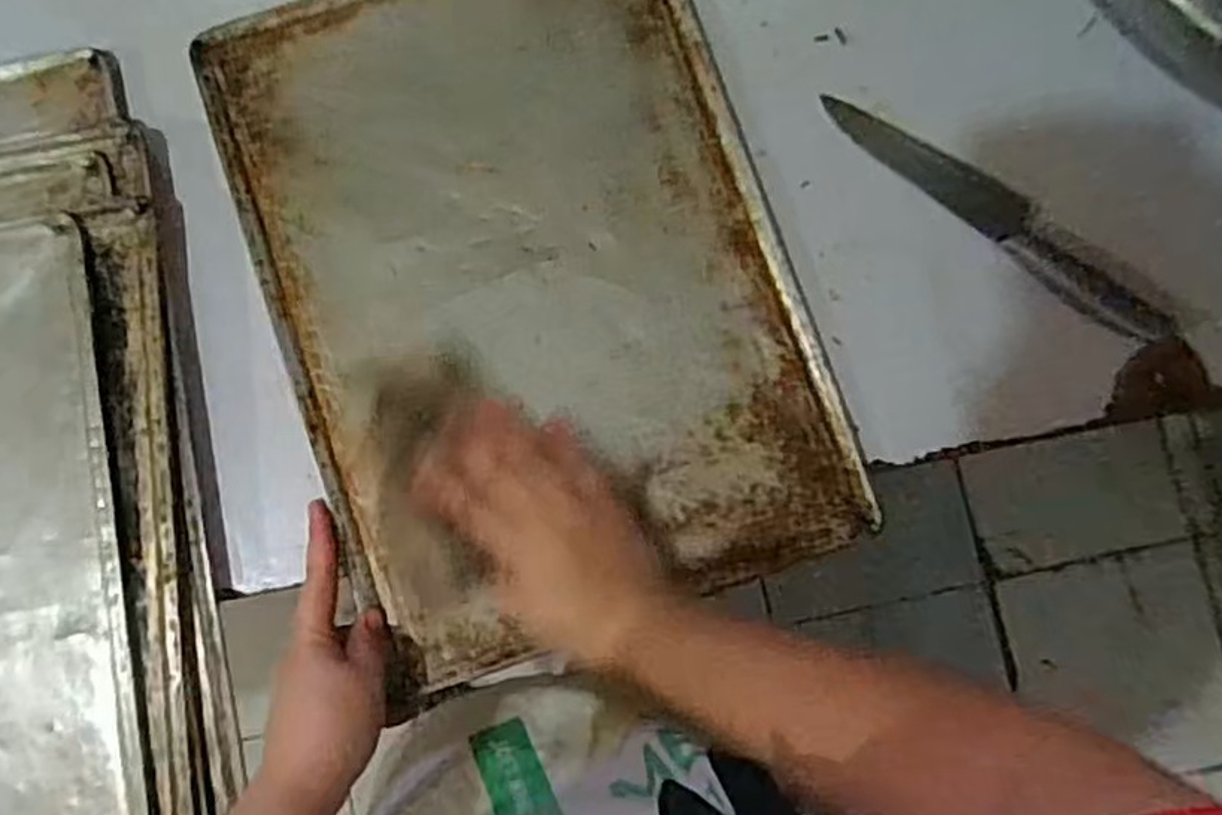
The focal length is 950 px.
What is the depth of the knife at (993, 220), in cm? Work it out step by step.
Edge pixels: (832, 95), (1173, 344)
Real size across the view: about 27.9 cm
Size in pixels = sqrt((1173 - 832)^2 + (344 - 95)^2) = 422 px
Distance from the camera = focal length * real size / size in pixels = 950 * 27.9 / 422 = 62.8 cm
